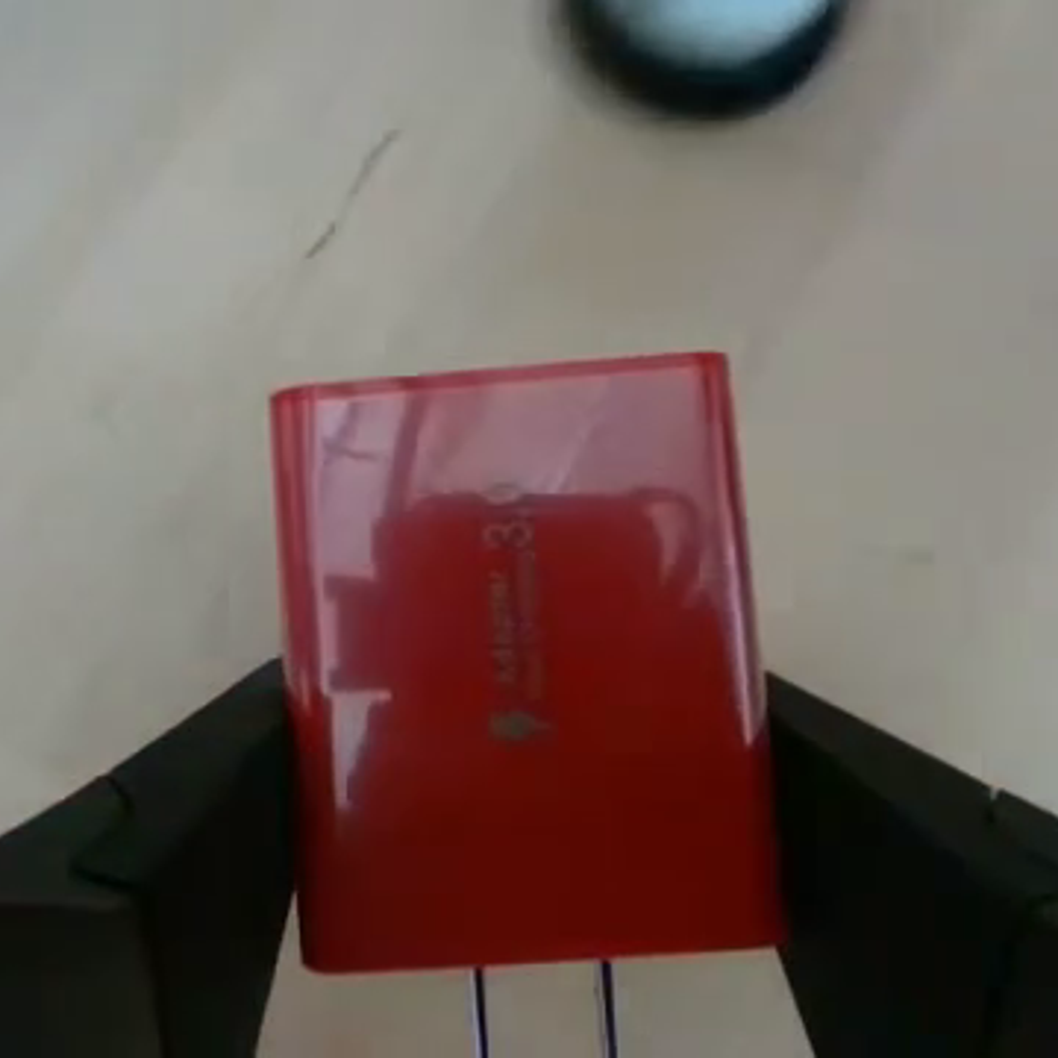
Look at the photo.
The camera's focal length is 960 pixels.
Q1. Does the red charger fit in 7 cm of space side to side? Yes or no?
A1. yes

